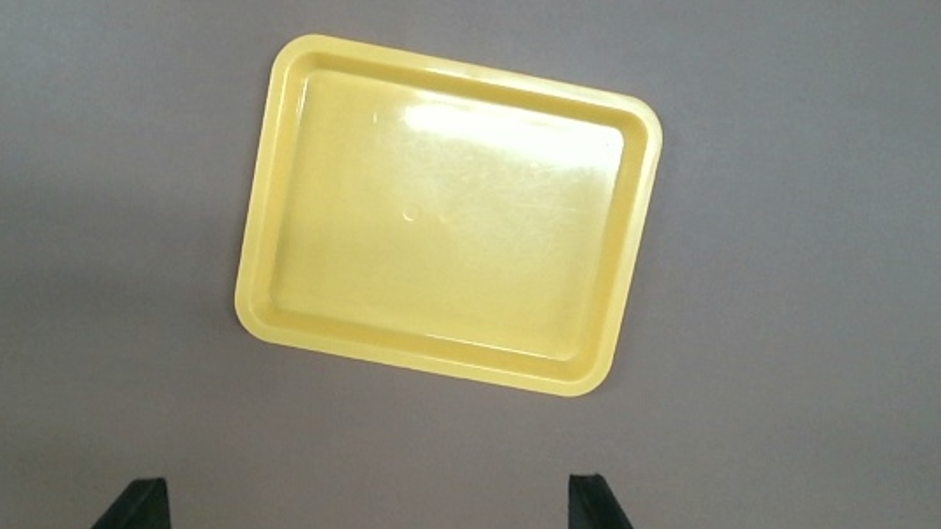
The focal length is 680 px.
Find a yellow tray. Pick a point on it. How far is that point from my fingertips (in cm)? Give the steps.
Where the fingertips would meet: at (369, 487), depth ≈ 16.4 cm
Yellow tray: at (447, 216), depth ≈ 60.1 cm
Forward = object depth - fingertip depth = 60.1 - 16.4 = 43.7 cm
Right of the fingertips ≈ 4.0 cm
Down from the fingertips ≈ -8.2 cm
Distance = sqrt(forward^2 + right^2 + down^2) = sqrt(43.7^2 + 4.0^2 + (-8.2)^2) = 44.6 cm
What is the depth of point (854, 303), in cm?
60.9
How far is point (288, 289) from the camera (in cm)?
61.0
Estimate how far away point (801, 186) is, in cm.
59.7
